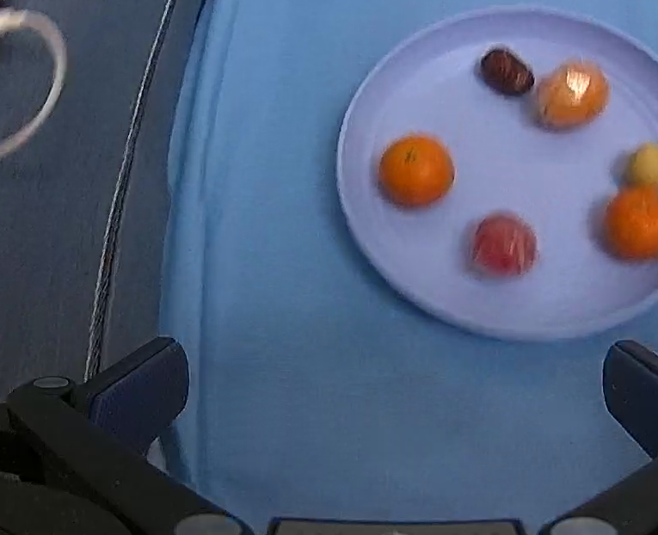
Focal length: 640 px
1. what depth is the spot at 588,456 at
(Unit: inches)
about 10.5 in
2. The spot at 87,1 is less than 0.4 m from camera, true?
yes
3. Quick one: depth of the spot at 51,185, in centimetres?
about 26.9 cm
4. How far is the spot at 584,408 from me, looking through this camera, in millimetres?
about 276 mm
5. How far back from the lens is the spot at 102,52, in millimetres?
about 309 mm
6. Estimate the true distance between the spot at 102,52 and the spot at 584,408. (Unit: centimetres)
about 29.9 cm
